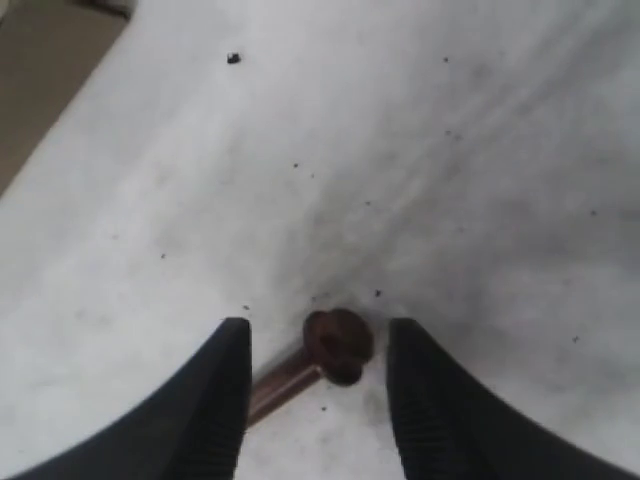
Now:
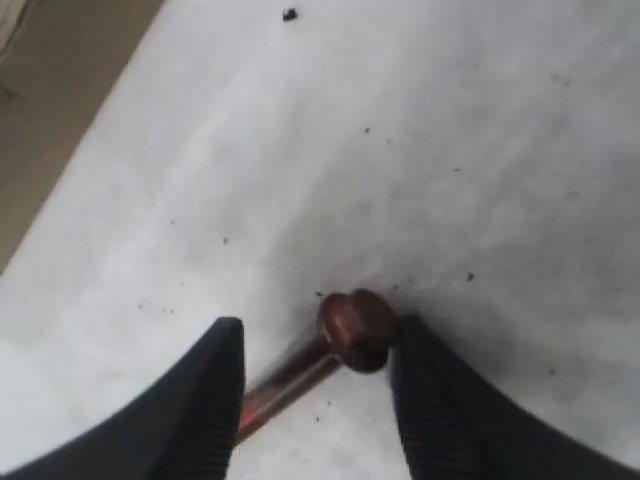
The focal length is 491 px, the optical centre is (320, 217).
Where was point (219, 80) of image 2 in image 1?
[168, 109]
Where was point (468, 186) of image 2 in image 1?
[379, 217]
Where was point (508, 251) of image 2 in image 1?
[409, 274]
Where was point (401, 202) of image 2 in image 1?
[323, 228]
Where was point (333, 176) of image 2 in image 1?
[266, 201]
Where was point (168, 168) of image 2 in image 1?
[117, 185]
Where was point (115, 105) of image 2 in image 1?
[70, 124]
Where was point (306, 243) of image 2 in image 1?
[240, 259]
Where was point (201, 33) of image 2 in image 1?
[154, 67]
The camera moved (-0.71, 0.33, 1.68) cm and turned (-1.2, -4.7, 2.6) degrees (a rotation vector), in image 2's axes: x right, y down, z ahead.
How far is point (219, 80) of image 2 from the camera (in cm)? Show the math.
Match in image 1: (168, 109)
Lens distortion: small
With the camera's turn undone = (168, 109) rotated by (1.2, 4.7, -2.6) degrees = (206, 107)
Disparity in y = 107 − 80 = 27 px
Pixels from centre = 107 − 217 = -110 px
Depth = (focal length × move down − pixels from centre × move ahead) ÷ disparity = (491 × 0.33 − (-110) × 1.68) ÷ 27 = (162.03 − (-184.8)) ÷ 27 = 346.83 ÷ 27 = 12.8 cm
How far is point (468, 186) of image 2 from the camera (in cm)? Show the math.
Match in image 1: (379, 217)
Lens distortion: small
With the camera's turn undone = (379, 217) rotated by (1.2, 4.7, -2.6) degrees = (420, 203)
Disparity in x = 420 − 468 = -48 px
Pixels from centre = 420 − 320 = 100 px
Depth = (focal length × move right − pixels from centre × move ahead) ÷ disparity = (491 × (-0.71) − 100 × 1.68) ÷ (-48) = (-348.61 − 168) ÷ (-48) = -516.61 ÷ (-48) = 10.8 cm
